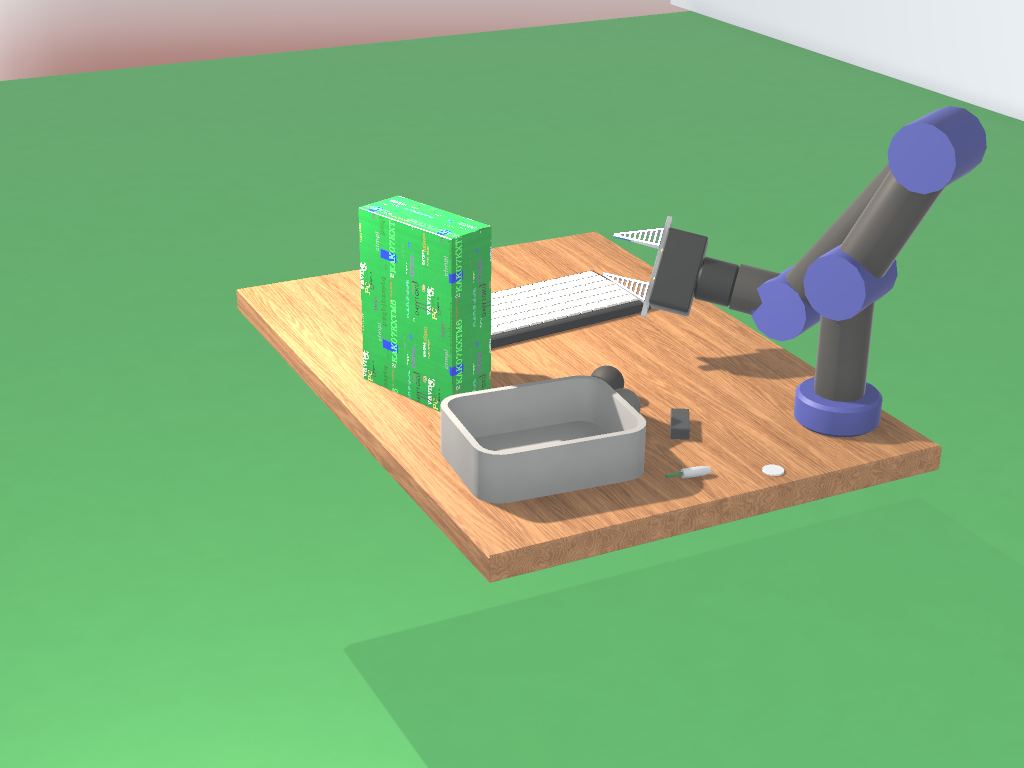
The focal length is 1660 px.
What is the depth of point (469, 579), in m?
2.840
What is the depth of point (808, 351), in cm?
374.3
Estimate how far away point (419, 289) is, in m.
1.814
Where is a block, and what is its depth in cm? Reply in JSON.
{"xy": [679, 423], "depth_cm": 180.1}
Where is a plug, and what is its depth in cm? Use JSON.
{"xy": [691, 472], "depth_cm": 171.1}
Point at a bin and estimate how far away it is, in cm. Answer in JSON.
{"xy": [541, 425], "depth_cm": 181.4}
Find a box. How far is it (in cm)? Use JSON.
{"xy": [425, 300], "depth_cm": 181.2}
